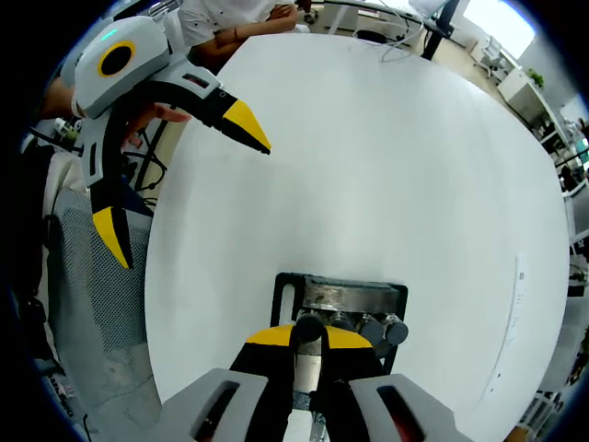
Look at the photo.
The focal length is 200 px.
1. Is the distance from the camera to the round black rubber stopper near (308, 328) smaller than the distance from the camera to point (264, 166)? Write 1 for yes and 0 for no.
1
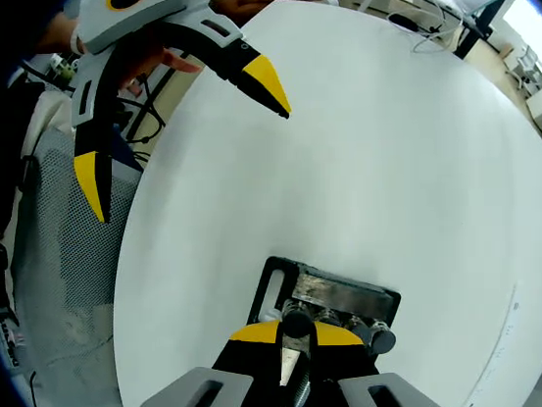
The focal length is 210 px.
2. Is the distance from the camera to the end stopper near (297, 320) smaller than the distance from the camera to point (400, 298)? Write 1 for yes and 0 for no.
1
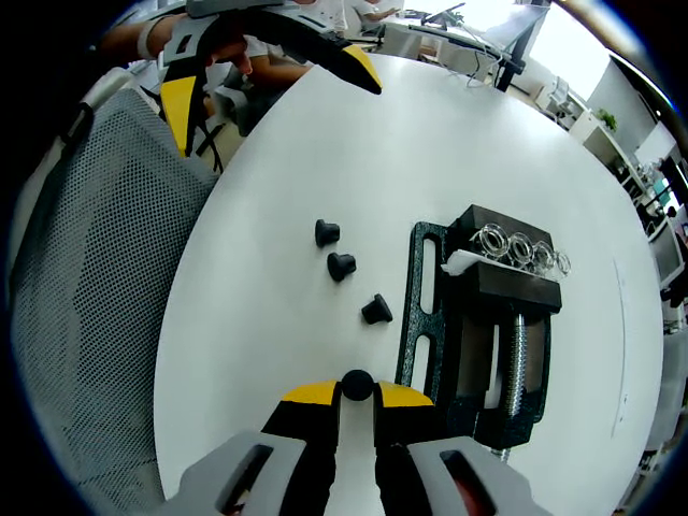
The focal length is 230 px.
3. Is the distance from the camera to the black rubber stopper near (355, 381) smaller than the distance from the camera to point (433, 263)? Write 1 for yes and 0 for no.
1
